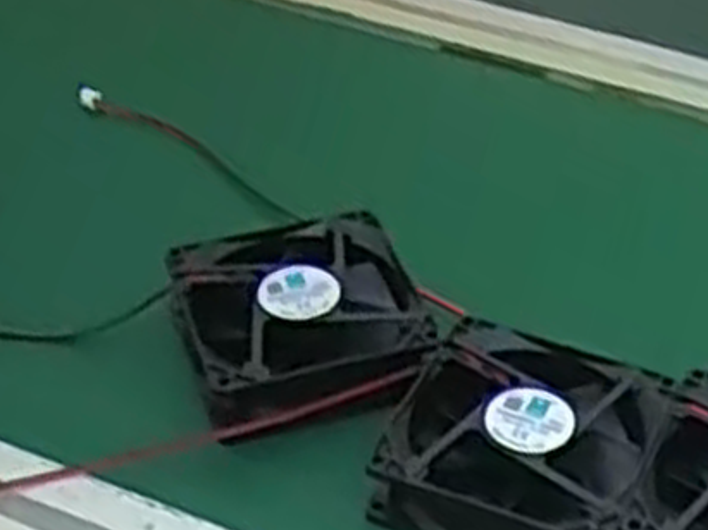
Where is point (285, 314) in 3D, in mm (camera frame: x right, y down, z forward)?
(-23, 17, 477)

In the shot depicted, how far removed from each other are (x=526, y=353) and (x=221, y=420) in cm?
10.3

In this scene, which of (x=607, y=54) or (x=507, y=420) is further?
(x=607, y=54)

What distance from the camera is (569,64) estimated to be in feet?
2.094

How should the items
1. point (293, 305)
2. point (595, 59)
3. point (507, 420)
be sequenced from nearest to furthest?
point (507, 420), point (293, 305), point (595, 59)

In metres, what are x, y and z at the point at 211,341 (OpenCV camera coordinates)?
(-0.049, 0.026, 0.480)

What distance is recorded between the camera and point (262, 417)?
0.449 meters

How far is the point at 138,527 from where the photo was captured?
42.8 centimetres

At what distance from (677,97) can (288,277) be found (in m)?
0.232

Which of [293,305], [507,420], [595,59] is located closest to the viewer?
[507,420]

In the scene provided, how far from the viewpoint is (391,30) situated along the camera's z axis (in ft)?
2.167

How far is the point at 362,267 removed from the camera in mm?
504

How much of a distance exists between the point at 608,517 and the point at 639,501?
0.013m

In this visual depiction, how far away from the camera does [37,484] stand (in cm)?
44.4

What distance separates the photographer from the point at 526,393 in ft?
1.451

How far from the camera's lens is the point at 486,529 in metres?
0.419

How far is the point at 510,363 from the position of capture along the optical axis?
1.496 feet

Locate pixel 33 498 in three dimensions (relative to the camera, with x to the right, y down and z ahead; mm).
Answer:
(-99, 73, 438)

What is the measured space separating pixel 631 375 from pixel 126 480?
16.7cm

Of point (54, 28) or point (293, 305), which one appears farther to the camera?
point (54, 28)

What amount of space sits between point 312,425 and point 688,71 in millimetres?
283

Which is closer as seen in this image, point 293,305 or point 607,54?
point 293,305

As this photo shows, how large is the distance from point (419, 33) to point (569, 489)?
0.991 feet
